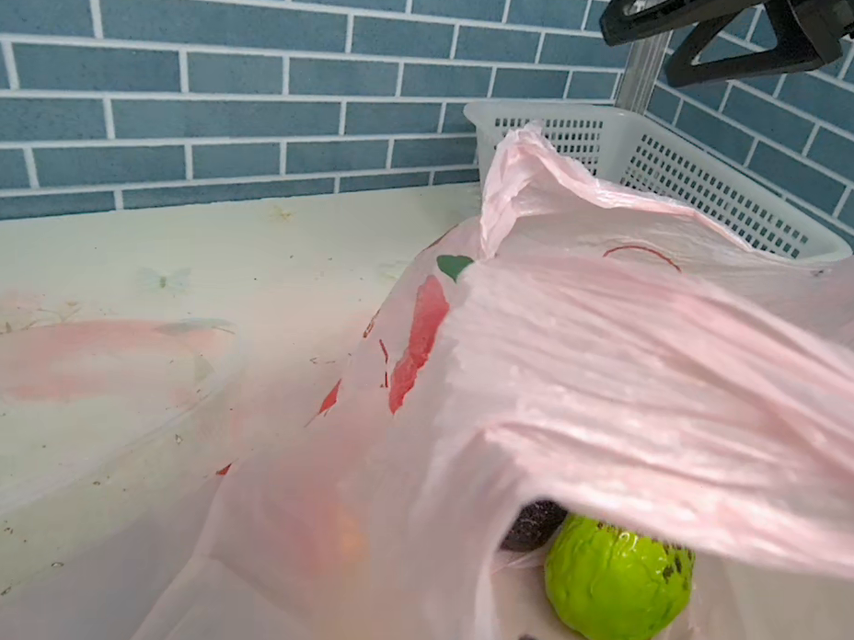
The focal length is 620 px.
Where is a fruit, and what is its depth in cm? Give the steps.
Pixel: (614, 574)
Edges: (546, 565), (682, 610)
Apparent size = √((682 − 546)² + (610 − 565)²) = 143 px
Actual size ≈ 6.6 cm
Depth = focal length × actual size / apparent size = 620 × 6.6 / 143 = 28.6 cm
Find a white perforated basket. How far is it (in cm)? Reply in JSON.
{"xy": [607, 137], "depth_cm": 80.6}
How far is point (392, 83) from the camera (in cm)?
68.2
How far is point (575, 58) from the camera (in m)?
0.81
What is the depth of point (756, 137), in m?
0.77
